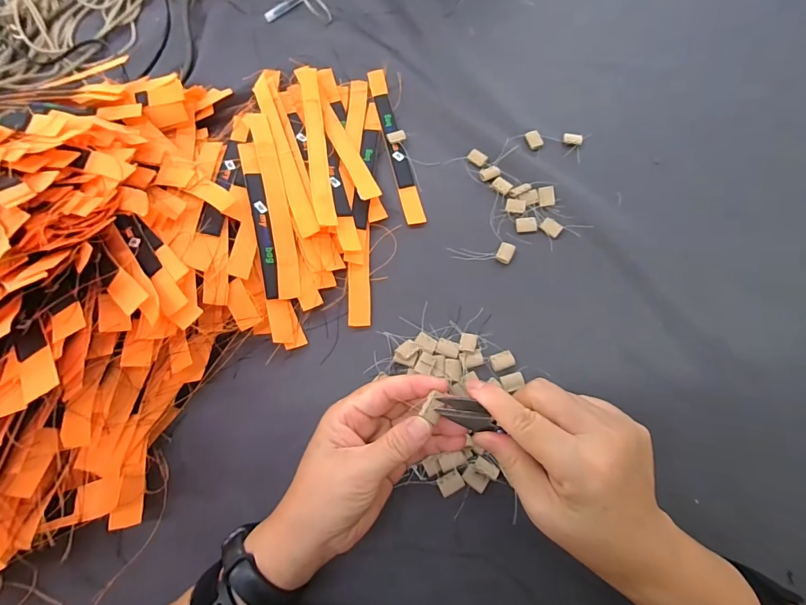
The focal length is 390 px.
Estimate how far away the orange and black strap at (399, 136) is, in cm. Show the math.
Edges: (376, 69), (418, 225)
Physical span ~ 18.6 cm
Apparent span = sqrt((418 - 376)**2 + (225 - 69)**2) = 162 px
Distance = focal length * physical span / apparent span = 390 * 18.6 / 162 = 44.8 cm
